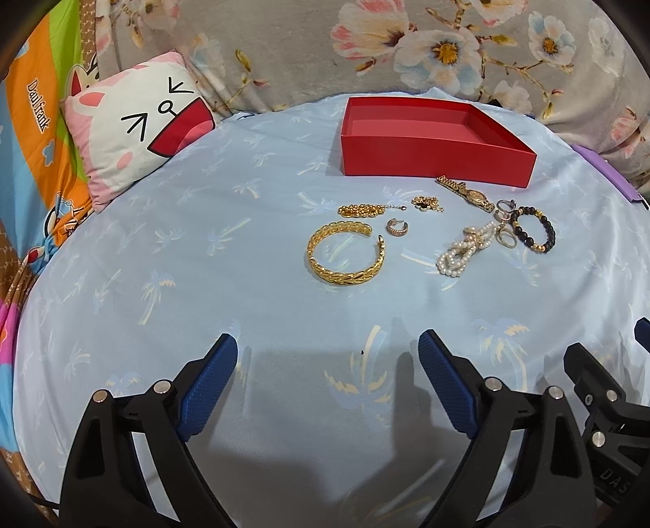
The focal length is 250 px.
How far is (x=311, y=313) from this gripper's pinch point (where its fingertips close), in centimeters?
2.3

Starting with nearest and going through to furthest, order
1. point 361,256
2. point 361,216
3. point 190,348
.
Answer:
point 190,348
point 361,256
point 361,216

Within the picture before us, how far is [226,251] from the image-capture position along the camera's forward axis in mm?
201

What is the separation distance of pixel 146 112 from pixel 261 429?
1.902ft

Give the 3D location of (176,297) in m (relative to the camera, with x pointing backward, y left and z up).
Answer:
(-0.171, 0.117, -0.027)

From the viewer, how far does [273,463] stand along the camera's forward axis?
92 mm

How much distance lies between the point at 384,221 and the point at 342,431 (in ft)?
0.533

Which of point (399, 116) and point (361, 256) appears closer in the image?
point (361, 256)

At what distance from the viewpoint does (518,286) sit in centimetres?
14.1

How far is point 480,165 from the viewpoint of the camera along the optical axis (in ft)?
0.743

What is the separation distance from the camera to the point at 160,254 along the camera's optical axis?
8.34 inches

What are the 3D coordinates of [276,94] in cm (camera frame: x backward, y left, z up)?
(-51.7, 12.2, 42.6)

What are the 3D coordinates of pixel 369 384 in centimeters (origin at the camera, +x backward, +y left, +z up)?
(-11.7, -2.3, -6.2)

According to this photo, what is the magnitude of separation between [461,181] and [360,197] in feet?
0.412

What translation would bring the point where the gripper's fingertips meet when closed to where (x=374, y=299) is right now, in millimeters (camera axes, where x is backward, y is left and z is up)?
(-23, -31, 13)

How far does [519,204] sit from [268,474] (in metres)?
0.319

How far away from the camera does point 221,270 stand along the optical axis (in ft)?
0.611

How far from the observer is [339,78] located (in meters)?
0.477

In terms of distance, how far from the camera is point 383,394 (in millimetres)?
112

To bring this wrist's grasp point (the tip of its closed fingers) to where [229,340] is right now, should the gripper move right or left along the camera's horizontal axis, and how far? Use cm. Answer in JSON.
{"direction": "left", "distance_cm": 4.5}

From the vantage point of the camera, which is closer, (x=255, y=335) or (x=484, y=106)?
(x=255, y=335)

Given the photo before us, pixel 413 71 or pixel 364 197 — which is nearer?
pixel 364 197

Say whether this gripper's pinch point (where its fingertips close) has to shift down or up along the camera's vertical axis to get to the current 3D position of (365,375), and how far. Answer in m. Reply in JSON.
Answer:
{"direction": "down", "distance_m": 0.024}

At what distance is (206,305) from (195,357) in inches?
1.61

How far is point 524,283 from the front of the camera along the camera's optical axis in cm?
14.2

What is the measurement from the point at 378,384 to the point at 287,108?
0.645 meters

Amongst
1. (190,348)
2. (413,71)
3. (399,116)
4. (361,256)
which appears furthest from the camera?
(413,71)
